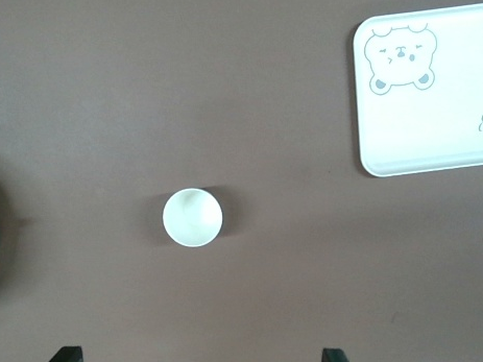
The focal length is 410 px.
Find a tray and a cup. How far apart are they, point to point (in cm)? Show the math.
Tray: pixel (457, 82), depth ≈ 57.5 cm
Cup: pixel (193, 213), depth ≈ 56.4 cm
Gap in the image plane ≈ 42.1 cm
Depth gap = 57.5 - 56.4 = 1.1 cm
Total distance = sqrt(gap in the image plane^2 + depth gap^2) = sqrt(42.1^2 + 1.1^2) = 42.1 cm
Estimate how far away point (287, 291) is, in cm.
63.2
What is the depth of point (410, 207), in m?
0.609
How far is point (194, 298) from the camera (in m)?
0.633
